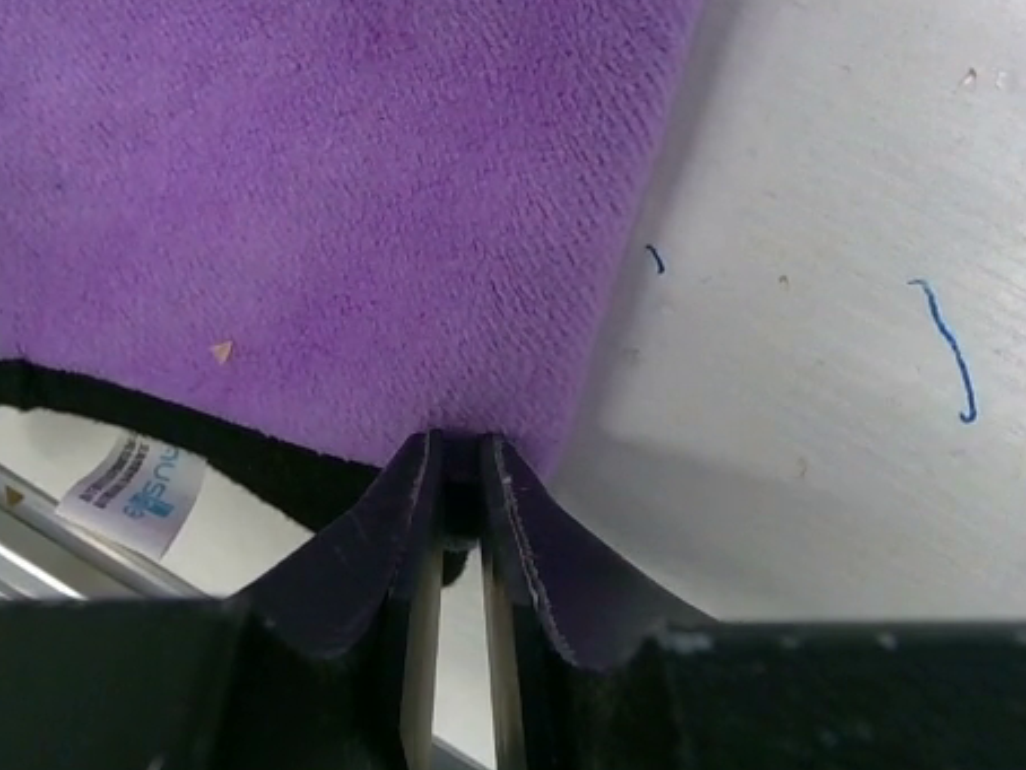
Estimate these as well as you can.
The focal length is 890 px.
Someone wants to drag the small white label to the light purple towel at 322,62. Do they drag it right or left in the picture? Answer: right
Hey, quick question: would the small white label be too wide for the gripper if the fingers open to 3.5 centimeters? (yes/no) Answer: no
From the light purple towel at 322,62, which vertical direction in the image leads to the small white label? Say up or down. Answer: down
